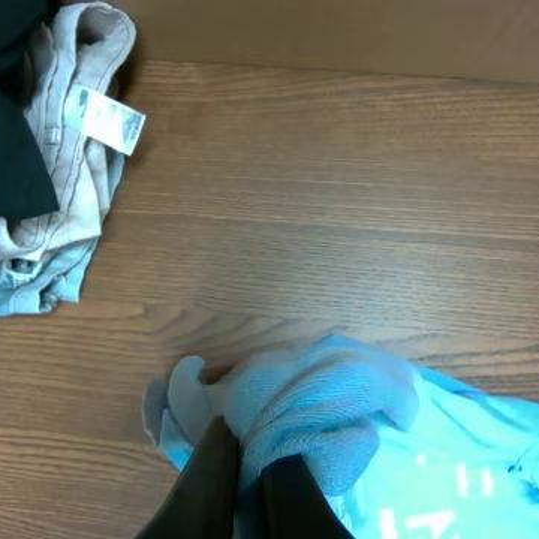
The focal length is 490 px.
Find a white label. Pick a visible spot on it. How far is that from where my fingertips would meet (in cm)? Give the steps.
Where the fingertips would meet: at (246, 442), depth ≈ 9.5 cm
White label: at (102, 117), depth ≈ 40.7 cm
Forward = object depth − fingertip depth = 40.7 − 9.5 = 31.2 cm
Right of the fingertips ≈ -12.4 cm
Down from the fingertips ≈ -16.2 cm
Straight-line distance = √(forward² + right² + down²) = √(31.2² + (-12.4)² + (-16.2)²) = 37.3 cm
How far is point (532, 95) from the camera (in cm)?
47.7
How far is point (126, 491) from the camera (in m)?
0.421
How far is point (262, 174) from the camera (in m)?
0.473
